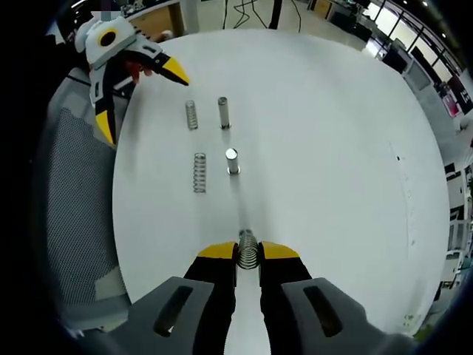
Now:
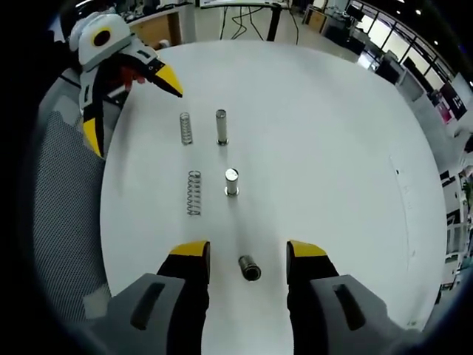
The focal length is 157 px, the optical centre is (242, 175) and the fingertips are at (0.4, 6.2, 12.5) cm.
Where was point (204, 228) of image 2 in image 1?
[208, 204]
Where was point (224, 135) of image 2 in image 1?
[226, 120]
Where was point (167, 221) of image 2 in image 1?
[175, 199]
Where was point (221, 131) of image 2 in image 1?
[223, 116]
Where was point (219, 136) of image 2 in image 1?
[222, 121]
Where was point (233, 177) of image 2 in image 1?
[233, 156]
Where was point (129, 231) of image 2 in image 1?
[140, 212]
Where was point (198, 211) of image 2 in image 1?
[203, 189]
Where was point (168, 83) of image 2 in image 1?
[175, 73]
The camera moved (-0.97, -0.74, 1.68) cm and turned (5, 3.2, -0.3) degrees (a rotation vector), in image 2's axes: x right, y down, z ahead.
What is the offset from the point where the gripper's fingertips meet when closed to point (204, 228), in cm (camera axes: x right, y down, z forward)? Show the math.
In image 1: (208, 204)
Lens distortion: small
With the camera's turn undone = (208, 204) rotated by (-5, -3.2, 0.3) degrees = (198, 219)
Shift in y = 219 − 228 = -9 px, too small to triangulate
Estimated depth ≈ 17.2 cm
Right of the camera ≈ -4.5 cm
Down from the camera ≈ 6.1 cm
From the fingertips = (right, down, depth) − fingertips = (-4.5, 6.1, 17.2) − (0.4, 6.2, 12.5) = (-4.9, -0.1, 4.7) cm
Would the fingertips close on that exact spot? no
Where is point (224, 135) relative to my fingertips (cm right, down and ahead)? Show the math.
In image 1: (226, 120)
Lens distortion: small
With the camera's turn undone = (226, 120) rotated by (-5, -3.2, 0.3) degrees = (218, 135)
Shift in x = 218 − 224 = -6 px, too small to triangulate
Estimated depth ≈ 19.6 cm
Right of the camera = (x − centre x) × depth / focal length = (224 − 242) × 19.6 / 157 = -2.2 cm
Down from the camera = (y − centre y) × depth / focal length = (135 − 175) × 19.6 / 157 = -5.0 cm
From the fingertips = (right, down, depth) − fingertips = (-2.2, -5.0, 19.6) − (0.4, 6.2, 12.5) = (-2.6, -11.2, 7.1) cm
Would the fingertips close on that exact spot? no
